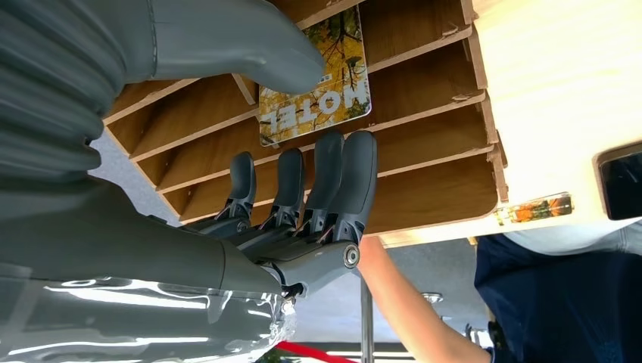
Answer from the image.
Comparing how far point (493, 243) and point (384, 156) are from the camera, the nearer is point (384, 156).
Comparing how far point (488, 255) and point (182, 212) are from the camera, the nearer is point (182, 212).
The direct distance between point (493, 243) and point (182, 212) works out to 44.9 cm.
The distance separating point (488, 255) and point (384, 156) is roughly 42.1 cm.
